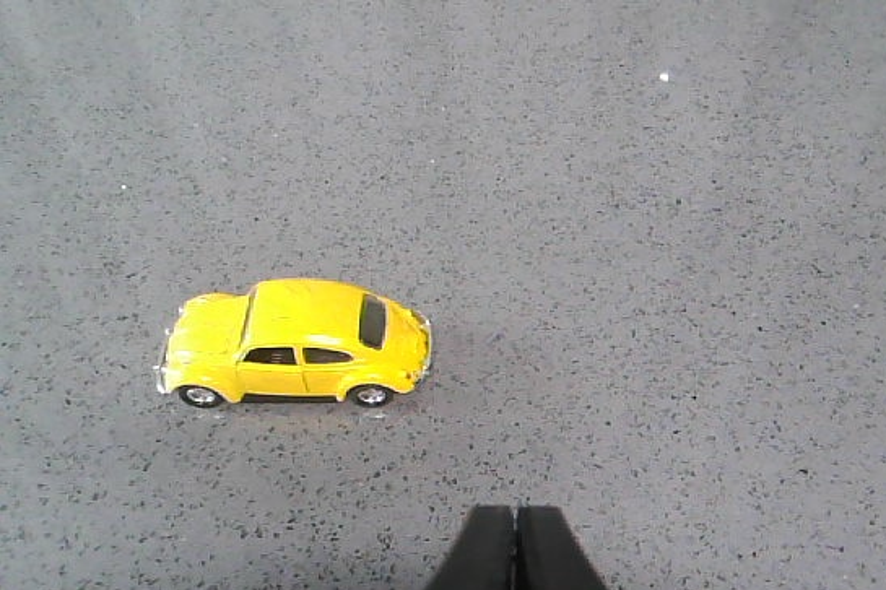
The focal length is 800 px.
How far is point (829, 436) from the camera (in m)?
0.34
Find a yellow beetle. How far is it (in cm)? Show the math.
Position in the image: (296, 337)
Edges: (166, 343), (431, 341)
Size in the image = √((431 − 166)² + (343 − 341)²) = 265 px
Real size ≈ 10.6 cm
Distance = focal length × real size ÷ size in the image = 800 × 10.6 ÷ 265 = 32.0 cm
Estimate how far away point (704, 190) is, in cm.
41.9
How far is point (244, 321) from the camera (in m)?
0.33
